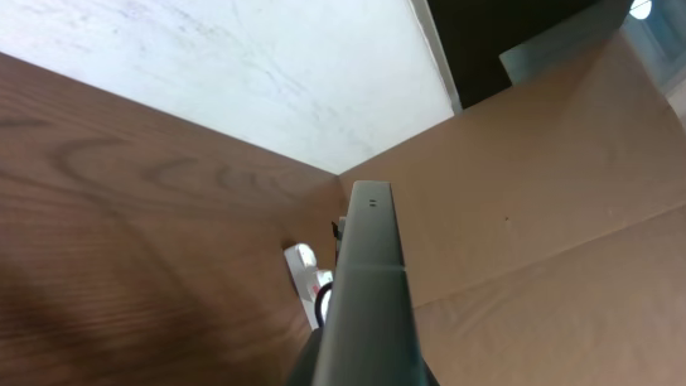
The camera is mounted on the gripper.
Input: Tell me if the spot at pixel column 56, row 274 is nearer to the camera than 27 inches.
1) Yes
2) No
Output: 1
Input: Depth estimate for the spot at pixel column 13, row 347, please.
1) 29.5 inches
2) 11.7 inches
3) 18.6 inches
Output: 2
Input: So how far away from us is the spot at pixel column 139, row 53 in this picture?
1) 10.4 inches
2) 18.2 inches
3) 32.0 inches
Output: 2
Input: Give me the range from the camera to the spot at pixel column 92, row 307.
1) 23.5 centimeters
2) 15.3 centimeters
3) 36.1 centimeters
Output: 3
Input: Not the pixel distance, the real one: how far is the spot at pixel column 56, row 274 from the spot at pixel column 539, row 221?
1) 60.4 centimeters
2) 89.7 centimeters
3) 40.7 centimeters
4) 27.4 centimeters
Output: 2
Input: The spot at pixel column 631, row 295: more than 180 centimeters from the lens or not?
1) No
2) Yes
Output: 1
